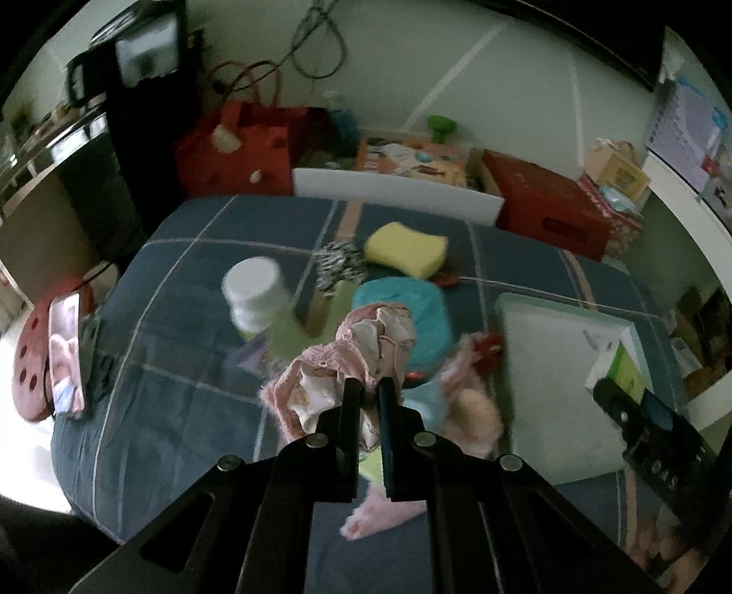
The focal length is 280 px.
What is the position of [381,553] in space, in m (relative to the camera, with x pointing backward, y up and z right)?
(-0.181, -0.209, 0.015)

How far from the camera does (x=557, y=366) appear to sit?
29.6cm

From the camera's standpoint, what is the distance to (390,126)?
63.9 cm

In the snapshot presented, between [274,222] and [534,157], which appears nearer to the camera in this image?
[274,222]

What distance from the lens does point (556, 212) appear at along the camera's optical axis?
1.644 ft

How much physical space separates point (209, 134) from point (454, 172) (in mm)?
516

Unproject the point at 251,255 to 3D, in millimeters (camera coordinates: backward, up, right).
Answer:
(-368, 83, -158)

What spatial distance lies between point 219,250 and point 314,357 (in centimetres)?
32.8

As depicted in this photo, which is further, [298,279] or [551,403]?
[298,279]

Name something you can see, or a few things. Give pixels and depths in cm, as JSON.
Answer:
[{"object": "bunched pink frilled cloth garment", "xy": [367, 352], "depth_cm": 13.1}]

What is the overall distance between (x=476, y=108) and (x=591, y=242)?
458mm

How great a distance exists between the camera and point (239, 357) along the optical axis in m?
0.23

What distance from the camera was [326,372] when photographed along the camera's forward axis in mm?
125

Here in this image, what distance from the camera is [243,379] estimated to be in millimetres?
271

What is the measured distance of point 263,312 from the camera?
23.2cm

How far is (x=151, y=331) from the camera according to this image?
28.2cm

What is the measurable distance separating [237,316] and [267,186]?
384mm

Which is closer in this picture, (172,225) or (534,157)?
(172,225)
